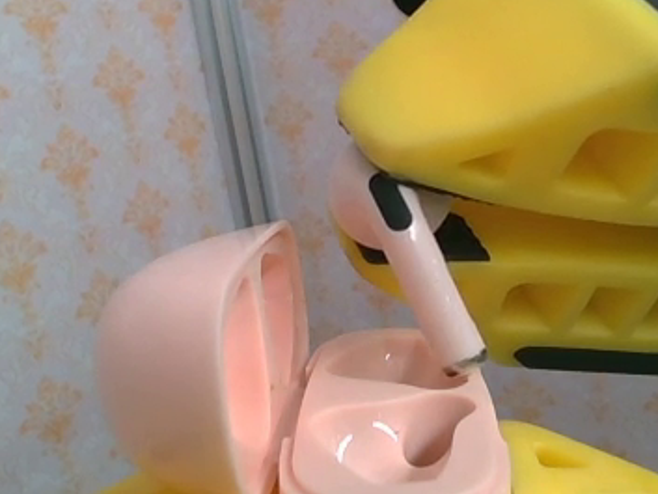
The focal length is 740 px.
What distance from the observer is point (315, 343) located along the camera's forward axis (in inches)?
32.42

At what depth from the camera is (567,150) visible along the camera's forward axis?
0.081m

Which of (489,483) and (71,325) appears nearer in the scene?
(489,483)

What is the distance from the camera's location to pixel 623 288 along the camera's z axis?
10.1 centimetres

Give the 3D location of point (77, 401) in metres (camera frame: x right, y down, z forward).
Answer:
(-0.200, 0.123, 0.615)

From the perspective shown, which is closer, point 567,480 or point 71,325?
point 567,480

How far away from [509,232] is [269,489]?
0.050 m

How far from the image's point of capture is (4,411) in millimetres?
561

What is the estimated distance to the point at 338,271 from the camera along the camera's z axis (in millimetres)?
785

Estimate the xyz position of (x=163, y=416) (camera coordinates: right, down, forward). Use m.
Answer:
(-0.013, 0.013, 0.061)

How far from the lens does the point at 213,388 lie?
58mm

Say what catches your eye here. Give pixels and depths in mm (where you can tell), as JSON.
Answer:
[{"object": "pale pink earbud", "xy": [420, 273], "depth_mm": 83}, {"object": "pale pink charging case", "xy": [396, 485]}]

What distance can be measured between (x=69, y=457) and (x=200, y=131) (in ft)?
1.060

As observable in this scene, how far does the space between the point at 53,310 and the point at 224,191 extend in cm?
23.8

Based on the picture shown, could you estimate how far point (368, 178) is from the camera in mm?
87

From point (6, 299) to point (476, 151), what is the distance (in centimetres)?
54.5

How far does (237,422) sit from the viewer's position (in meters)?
0.063

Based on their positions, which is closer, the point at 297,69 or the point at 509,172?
the point at 509,172
